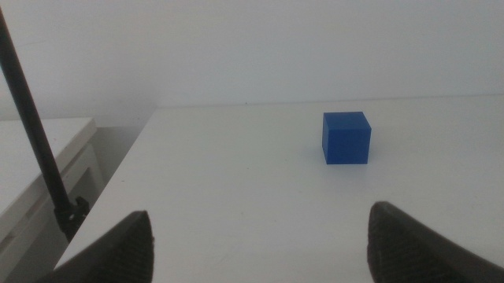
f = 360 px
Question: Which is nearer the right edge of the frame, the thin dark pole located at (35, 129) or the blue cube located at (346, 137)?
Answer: the blue cube

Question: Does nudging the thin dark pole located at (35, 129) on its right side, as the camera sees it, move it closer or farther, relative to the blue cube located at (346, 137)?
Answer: farther

